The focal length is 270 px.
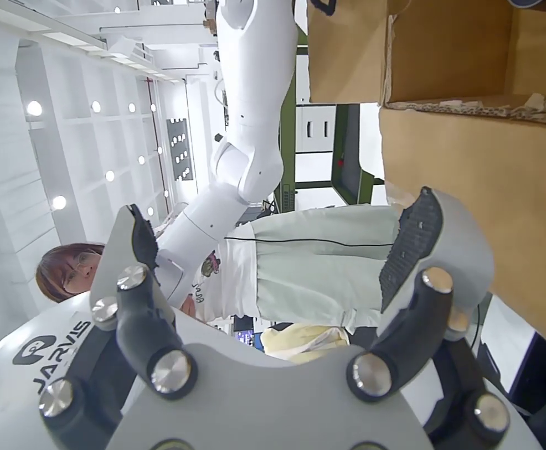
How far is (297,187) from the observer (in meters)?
1.351

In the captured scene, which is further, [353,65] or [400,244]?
[353,65]

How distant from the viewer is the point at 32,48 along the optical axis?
382.4cm

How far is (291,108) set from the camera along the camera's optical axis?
0.819 metres

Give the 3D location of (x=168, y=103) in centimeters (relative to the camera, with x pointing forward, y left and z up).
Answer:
(691.9, 294.8, 333.7)

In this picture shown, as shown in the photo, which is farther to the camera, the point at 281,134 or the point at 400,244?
the point at 281,134

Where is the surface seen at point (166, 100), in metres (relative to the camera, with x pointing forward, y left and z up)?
(6.901, 2.976, 3.410)

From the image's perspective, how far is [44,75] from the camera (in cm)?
399.2

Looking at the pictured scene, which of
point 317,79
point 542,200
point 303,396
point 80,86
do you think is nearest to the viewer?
point 303,396

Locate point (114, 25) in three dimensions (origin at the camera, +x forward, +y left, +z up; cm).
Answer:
(489.7, 335.5, 413.5)

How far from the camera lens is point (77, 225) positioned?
5116 millimetres

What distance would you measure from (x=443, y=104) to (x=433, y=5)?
137 millimetres

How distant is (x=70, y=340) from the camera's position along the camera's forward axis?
24.3 cm

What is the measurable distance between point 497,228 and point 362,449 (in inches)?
6.76

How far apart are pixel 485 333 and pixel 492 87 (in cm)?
65.4

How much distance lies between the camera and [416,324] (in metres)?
0.068

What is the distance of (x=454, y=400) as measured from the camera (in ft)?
0.232

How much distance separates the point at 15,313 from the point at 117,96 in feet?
15.574

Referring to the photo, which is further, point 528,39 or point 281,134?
point 281,134

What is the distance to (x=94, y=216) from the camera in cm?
545.5

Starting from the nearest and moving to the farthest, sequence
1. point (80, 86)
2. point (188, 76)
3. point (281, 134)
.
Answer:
point (281, 134)
point (80, 86)
point (188, 76)

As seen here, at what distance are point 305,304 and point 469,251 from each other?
0.755m

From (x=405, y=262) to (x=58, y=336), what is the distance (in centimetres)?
30.0
